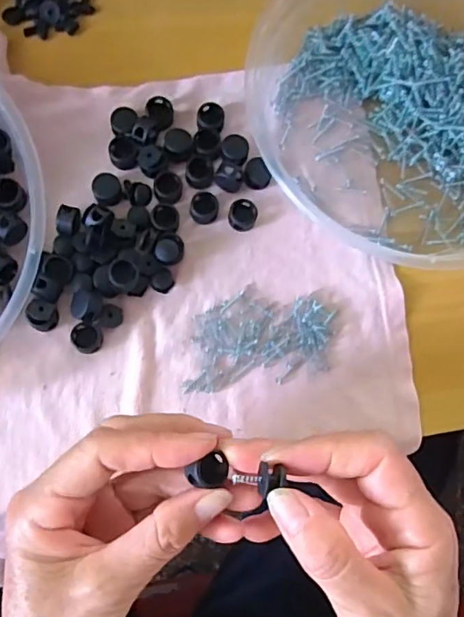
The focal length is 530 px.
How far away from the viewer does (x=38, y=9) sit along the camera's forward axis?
14.25 inches

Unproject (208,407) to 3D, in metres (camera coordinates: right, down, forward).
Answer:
(-0.014, 0.059, 0.302)

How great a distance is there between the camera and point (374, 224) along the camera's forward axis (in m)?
0.344

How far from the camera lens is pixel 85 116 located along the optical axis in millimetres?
342

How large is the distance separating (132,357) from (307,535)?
0.157m

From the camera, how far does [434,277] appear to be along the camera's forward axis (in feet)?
1.113

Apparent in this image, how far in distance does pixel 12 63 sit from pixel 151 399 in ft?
0.734

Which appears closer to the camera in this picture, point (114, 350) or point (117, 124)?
point (114, 350)

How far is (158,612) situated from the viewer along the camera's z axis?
0.445 meters

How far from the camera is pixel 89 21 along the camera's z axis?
367 millimetres

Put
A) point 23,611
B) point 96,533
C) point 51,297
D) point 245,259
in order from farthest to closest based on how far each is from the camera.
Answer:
point 245,259 → point 51,297 → point 96,533 → point 23,611

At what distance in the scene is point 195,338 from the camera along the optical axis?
1.024 ft

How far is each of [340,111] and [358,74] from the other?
2.3 cm

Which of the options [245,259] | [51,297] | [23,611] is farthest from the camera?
[245,259]

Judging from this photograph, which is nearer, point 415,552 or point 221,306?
point 415,552

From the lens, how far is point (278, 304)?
324mm

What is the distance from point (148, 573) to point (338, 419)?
153 mm

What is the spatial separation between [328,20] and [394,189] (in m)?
0.114

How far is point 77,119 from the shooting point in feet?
1.116

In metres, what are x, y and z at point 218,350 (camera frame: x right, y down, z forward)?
(-0.008, 0.026, 0.310)

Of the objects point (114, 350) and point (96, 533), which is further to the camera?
point (114, 350)

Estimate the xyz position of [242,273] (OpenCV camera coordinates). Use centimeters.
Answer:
(0.6, -2.0, 32.9)

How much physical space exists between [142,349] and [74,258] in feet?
0.215
